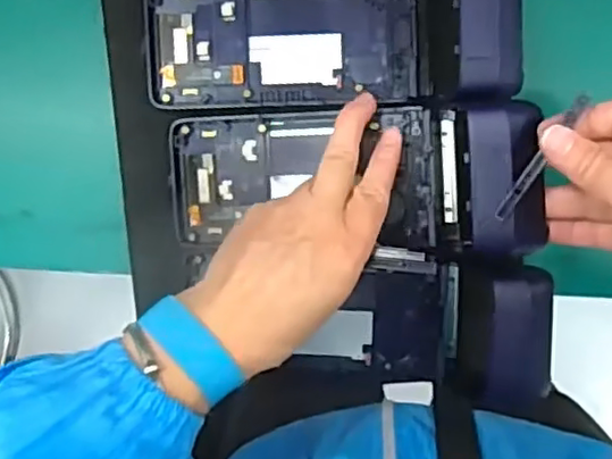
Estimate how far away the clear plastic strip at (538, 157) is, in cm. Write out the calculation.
Edge pixels: (582, 97), (497, 218)
True size ≈ 7.2 cm
Size in pixels = √((582 - 497)² + (218 - 97)²) = 148 px
Focal length ≈ 710 px
Distance from the camera = focal length · true size / size in pixels = 710 · 7.2 / 148 = 34.5 cm
